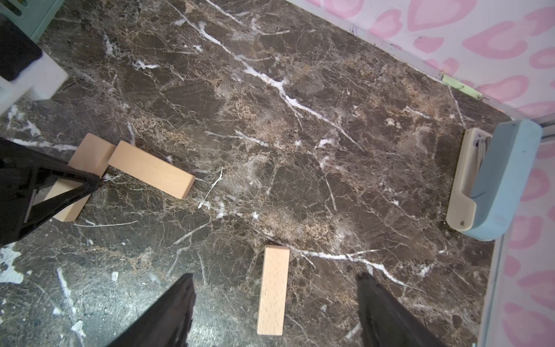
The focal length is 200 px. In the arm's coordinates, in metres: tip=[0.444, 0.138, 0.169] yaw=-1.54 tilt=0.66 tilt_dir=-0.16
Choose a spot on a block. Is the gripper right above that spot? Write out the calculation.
Block: pixel (131, 160)
Going straight down, the gripper lands at: (258, 240)
Error right in the picture ≈ -0.147 m
Error up in the picture ≈ 0.085 m
Picture right, in the arm's axes = (cos(yaw), sin(yaw)) = (cos(-1.54), sin(-1.54)) = (0.031, -1.000)
Picture up, in the arm's axes = (-sin(yaw), cos(yaw)) = (1.000, 0.031)
Move = error right × picture right + error up × picture up = -0.147 × (0.031, -1.000) + 0.085 × (1.000, 0.031) = (0.080, 0.150) m
Goal = tip + move = (0.444, 0.138) + (0.080, 0.150) = (0.524, 0.288) m
Distance to move = √(0.080² + 0.150²) = 0.170 m
Lined up (within 0.02 m)? 0.170 ≥ 0.02, so no
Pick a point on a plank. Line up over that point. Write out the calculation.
Plank: pixel (95, 149)
Going straight down, the gripper lands at: (258, 240)
Error right in the picture ≈ -0.185 m
Error up in the picture ≈ 0.094 m
Picture right, in the arm's axes = (cos(yaw), sin(yaw)) = (cos(-1.54), sin(-1.54)) = (0.031, -1.000)
Picture up, in the arm's axes = (-sin(yaw), cos(yaw)) = (1.000, 0.031)
Move = error right × picture right + error up × picture up = -0.185 × (0.031, -1.000) + 0.094 × (1.000, 0.031) = (0.088, 0.188) m
Goal = tip + move = (0.444, 0.138) + (0.088, 0.188) = (0.532, 0.326) m
Distance to move = √(0.088² + 0.188²) = 0.208 m
Lined up before moving (within 0.02 m)? 0.208 ≥ 0.02, so no
